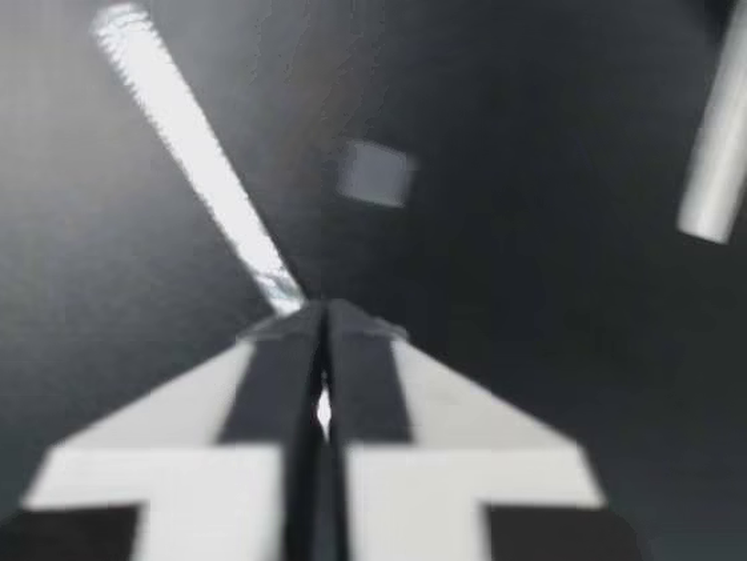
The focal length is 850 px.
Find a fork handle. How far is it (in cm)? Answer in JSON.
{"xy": [195, 133], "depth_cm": 28.6}
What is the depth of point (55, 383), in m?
0.296
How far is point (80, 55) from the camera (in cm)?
28.4
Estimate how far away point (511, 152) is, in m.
0.285
